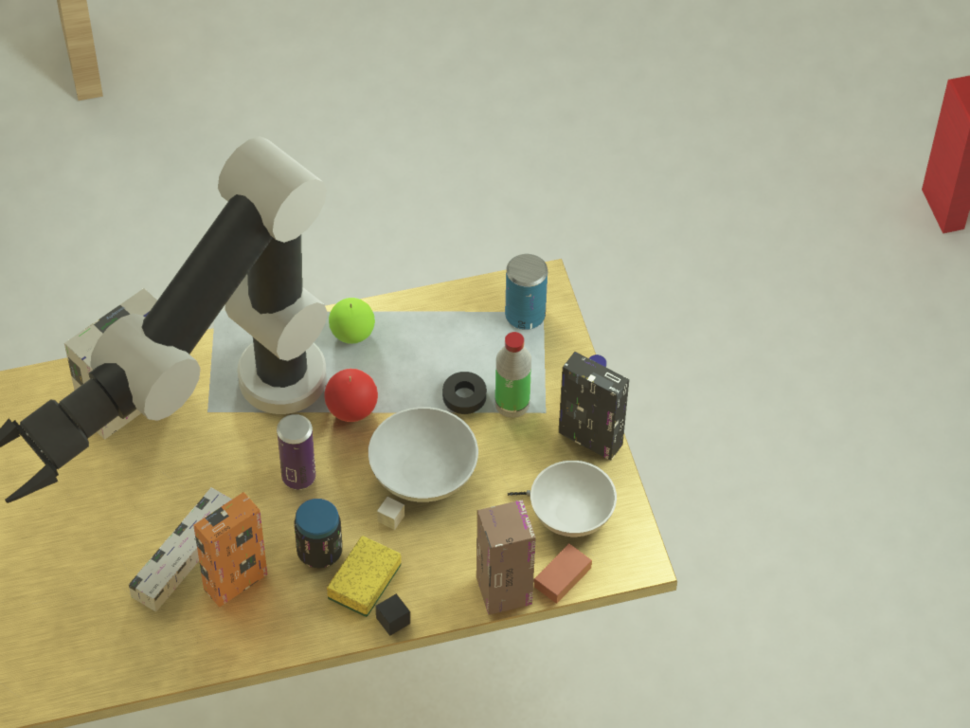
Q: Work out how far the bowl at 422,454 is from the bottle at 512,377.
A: 0.19 metres
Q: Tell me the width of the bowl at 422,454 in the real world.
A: 0.17 metres
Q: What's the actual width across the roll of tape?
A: 0.07 metres
